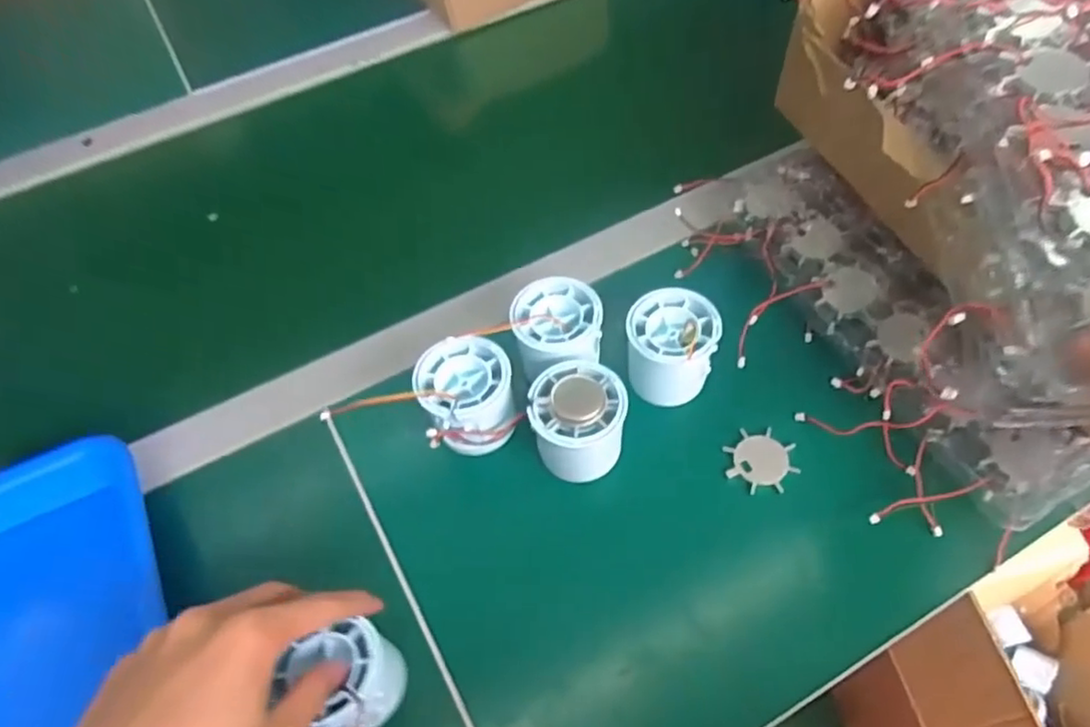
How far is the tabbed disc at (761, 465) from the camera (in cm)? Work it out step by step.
Endpoints: (725, 471), (800, 471)
Actual size ≈ 4.6 cm
Apparent size = 800 - 725 = 75 px
Focal length ≈ 660 px
Distance = focal length * actual size / apparent size = 660 * 4.6 / 75 = 40.5 cm
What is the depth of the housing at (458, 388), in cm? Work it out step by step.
Endpoints: (465, 335), (465, 455)
Actual size ≈ 7.3 cm
Apparent size = 455 - 335 = 120 px
Distance = focal length * actual size / apparent size = 660 * 7.3 / 120 = 40.1 cm
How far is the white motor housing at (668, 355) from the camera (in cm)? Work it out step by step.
Endpoints: (674, 287), (674, 407)
Actual size ≈ 7.6 cm
Apparent size = 407 - 287 = 120 px
Distance = focal length * actual size / apparent size = 660 * 7.6 / 120 = 41.8 cm
